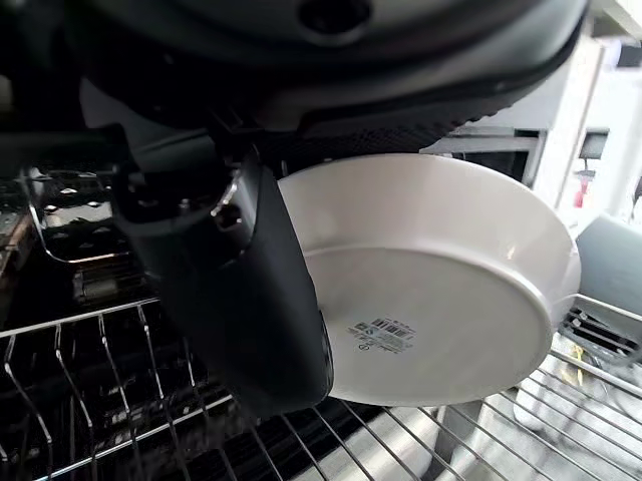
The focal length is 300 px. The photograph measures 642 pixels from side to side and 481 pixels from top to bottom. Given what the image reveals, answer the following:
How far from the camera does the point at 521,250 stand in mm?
106

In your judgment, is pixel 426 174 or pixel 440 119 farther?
pixel 426 174

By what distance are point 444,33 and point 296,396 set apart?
0.094 metres

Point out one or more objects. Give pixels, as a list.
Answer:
- white plate (451,291)

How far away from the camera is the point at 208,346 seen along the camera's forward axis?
0.246ft

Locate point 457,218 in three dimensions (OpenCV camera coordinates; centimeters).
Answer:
(4.5, -1.1, 9.9)

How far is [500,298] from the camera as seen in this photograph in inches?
4.34

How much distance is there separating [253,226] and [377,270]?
0.060m

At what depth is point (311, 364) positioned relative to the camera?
9.0 cm

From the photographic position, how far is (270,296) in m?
0.071

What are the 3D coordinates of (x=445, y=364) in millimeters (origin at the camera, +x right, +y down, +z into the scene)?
(65, 58, 155)

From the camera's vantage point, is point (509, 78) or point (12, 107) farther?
point (12, 107)

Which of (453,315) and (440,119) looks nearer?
(440,119)

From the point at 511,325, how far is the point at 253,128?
12.4 cm

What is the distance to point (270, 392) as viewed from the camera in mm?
88

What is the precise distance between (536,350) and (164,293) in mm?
149

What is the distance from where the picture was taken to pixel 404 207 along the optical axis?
9.9 cm

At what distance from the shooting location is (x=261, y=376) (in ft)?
0.272
